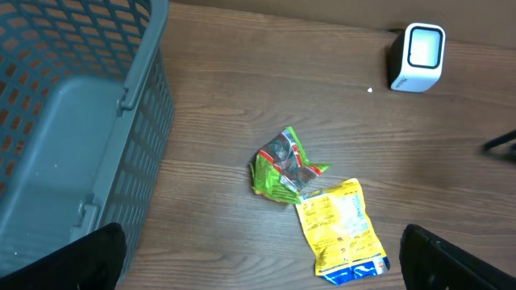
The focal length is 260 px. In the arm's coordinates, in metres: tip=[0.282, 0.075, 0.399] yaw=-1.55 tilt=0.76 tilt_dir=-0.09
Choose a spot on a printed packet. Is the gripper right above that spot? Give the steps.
Printed packet: pixel (343, 240)
Spot straight below the gripper: (235, 229)
Gap right in the image ≈ 0.197 m
Gap up in the image ≈ -0.018 m
Image right, in the arm's axes = (cos(yaw), sin(yaw)) = (cos(-1.55), sin(-1.55)) = (0.021, -1.000)
Image up, in the arm's axes = (-sin(yaw), cos(yaw)) = (1.000, 0.021)
Move = gap right · image right + gap up · image up = 0.197 · (0.021, -1.000) + (-0.018) · (1.000, 0.021) = (-0.014, -0.197) m
New position = tip + move = (0.282, 0.075) + (-0.014, -0.197) = (0.268, -0.122) m
Length of the move = √((-0.014)² + (-0.197)²) = 0.197 m
Lined up (within 0.02 m)? 0.197 ≥ 0.02, so no
